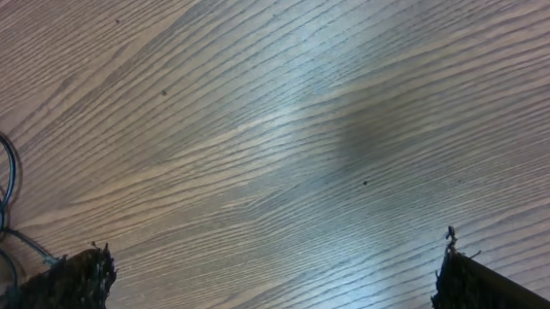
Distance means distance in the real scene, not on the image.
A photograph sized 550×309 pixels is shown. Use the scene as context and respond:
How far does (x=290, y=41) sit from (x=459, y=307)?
0.25m

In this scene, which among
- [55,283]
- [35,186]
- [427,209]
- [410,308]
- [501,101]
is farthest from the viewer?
[35,186]

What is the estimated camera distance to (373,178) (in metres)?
0.31

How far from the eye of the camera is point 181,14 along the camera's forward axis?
1.013 ft

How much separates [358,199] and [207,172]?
15.1 cm

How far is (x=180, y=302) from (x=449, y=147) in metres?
0.33

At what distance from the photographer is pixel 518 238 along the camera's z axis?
0.30 meters

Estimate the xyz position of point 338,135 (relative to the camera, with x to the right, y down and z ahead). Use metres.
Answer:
(0.058, -0.018, 0.307)

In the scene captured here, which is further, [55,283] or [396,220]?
[396,220]

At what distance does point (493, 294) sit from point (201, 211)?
1.008 ft

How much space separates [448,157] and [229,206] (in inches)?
8.38

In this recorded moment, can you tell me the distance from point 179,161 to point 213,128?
5.2cm

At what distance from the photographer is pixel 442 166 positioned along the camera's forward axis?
11.62 inches

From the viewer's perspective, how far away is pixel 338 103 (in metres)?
0.30

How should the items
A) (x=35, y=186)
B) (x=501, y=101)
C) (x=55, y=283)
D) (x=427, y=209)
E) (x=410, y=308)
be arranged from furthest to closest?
1. (x=35, y=186)
2. (x=410, y=308)
3. (x=427, y=209)
4. (x=501, y=101)
5. (x=55, y=283)

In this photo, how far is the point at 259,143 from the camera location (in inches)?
12.71

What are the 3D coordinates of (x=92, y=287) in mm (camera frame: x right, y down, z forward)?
(-47, 34, 86)

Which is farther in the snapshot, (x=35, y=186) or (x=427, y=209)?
(x=35, y=186)

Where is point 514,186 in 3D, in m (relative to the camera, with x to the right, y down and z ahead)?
(0.209, 0.028, 0.287)

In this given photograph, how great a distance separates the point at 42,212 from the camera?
1.287 feet

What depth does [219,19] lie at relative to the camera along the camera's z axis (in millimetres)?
303

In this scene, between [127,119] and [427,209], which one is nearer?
[427,209]

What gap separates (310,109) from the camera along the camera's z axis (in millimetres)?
306
